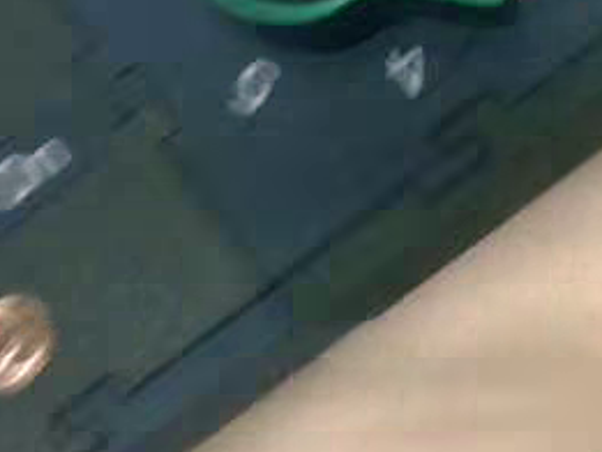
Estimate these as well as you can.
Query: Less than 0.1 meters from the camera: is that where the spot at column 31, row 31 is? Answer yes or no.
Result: no
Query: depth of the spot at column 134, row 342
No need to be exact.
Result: Looks like 23 centimeters.
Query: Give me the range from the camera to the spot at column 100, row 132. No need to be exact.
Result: It's about 23 centimeters away.
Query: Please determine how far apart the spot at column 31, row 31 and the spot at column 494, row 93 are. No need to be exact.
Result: Roughly 10 centimeters in a straight line.
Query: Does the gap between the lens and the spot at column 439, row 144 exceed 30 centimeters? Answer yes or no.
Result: no
